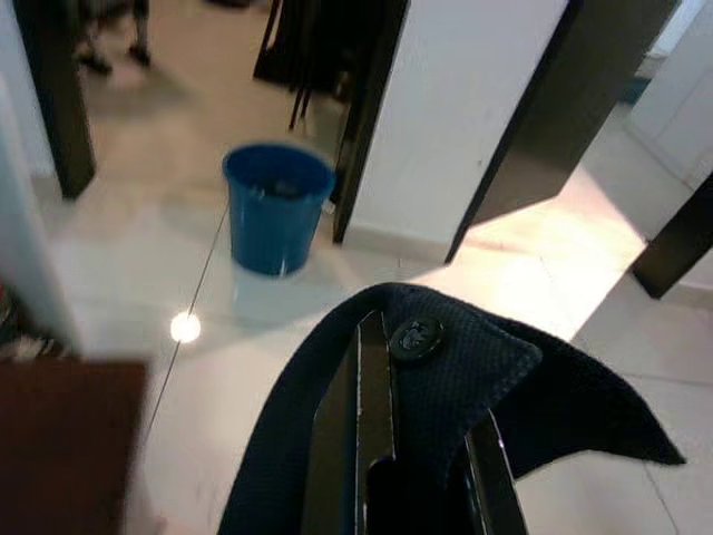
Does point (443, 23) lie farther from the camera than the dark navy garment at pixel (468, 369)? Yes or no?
Yes.

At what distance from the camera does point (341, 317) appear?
12.3 cm.

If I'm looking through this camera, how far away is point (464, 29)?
93.6 cm.

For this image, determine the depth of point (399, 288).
10.7 cm.

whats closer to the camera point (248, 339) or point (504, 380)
Point (504, 380).

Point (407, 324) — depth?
8.7 cm.

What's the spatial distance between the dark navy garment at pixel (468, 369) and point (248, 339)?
95.8 cm.

